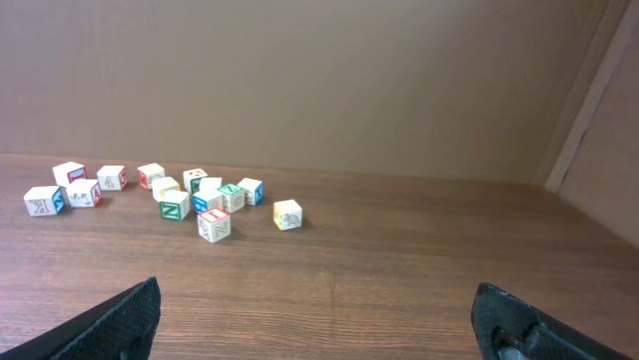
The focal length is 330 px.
From the lens, the point at (149,141) is about 609 millimetres away.
From the lens, the point at (562,186) is about 642 millimetres away.
From the lens, the point at (266,340) is about 288 millimetres away.
From the lens, the point at (466,145) is about 643 millimetres away.
From the lens, the point at (141,294) is about 86 millimetres away.
From the lens, the point at (516,152) is about 653 millimetres away.
A straight line from the point at (141,294) to the point at (466,145) would be 663 millimetres long.
